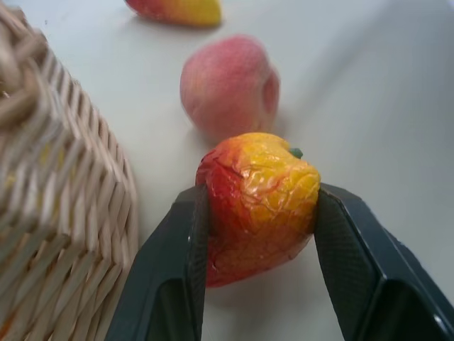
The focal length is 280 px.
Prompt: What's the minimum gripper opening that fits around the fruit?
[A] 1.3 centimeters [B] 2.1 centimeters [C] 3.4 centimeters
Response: [C]

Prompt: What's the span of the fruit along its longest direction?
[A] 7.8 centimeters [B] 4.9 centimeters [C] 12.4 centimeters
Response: [B]

